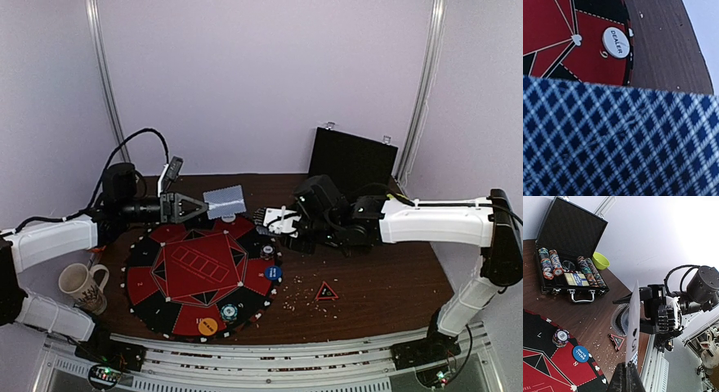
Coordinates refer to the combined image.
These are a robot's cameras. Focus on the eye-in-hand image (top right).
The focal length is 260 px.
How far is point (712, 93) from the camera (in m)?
0.506
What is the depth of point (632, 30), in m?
0.388
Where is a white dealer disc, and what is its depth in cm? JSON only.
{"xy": [614, 43], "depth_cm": 35.2}
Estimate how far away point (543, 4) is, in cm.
29.9
